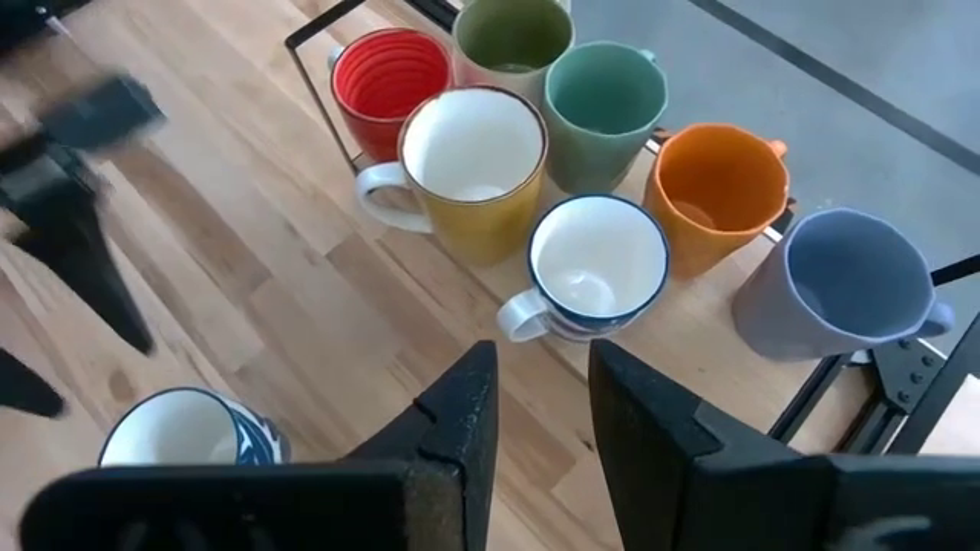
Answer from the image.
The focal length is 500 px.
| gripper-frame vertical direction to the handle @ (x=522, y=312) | Down |
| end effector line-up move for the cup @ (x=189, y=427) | Left by 22.2 centimetres, then down by 15.8 centimetres |
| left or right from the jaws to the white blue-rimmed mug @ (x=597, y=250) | Right |
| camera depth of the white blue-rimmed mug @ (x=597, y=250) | 35.6 centimetres |
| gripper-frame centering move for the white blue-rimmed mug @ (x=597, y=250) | Right by 6.0 centimetres, then down by 5.2 centimetres |
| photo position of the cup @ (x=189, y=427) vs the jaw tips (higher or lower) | Lower |
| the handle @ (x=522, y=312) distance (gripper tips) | 18.7 centimetres |
